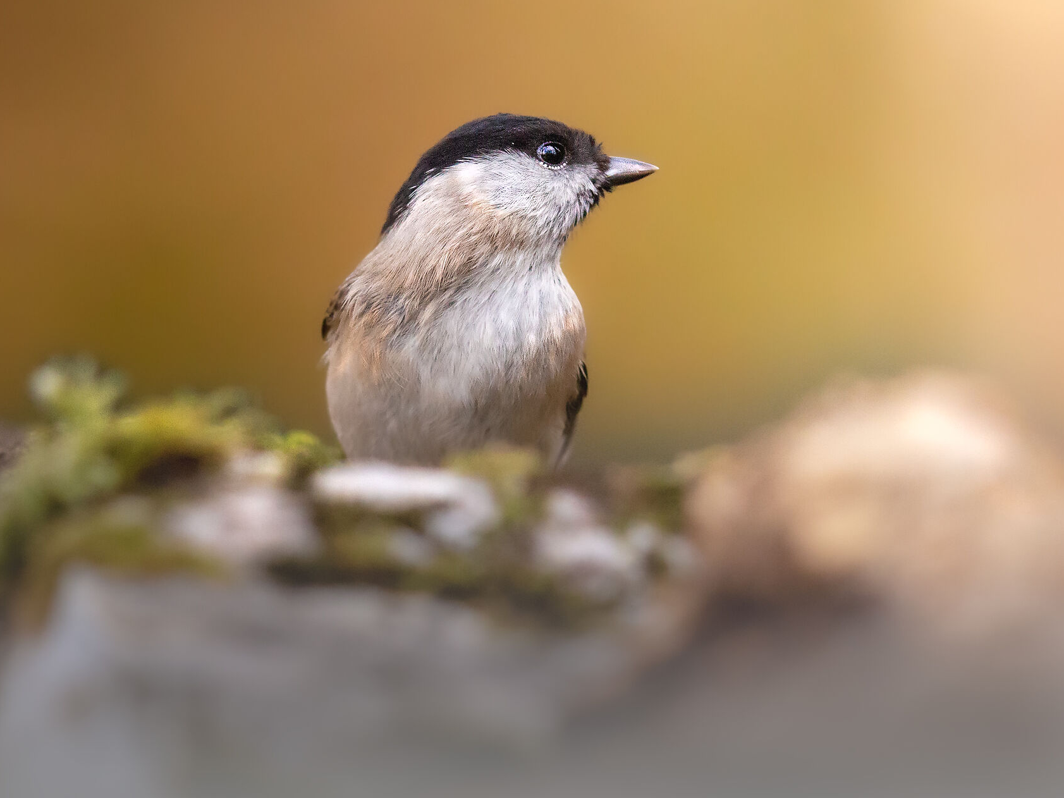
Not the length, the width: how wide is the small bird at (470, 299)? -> 4.3 centimeters
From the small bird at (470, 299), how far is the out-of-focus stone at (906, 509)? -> 9.8 centimeters
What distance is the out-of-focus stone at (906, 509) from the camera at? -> 19.0 centimeters
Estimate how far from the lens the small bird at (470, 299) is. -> 25.1 centimeters
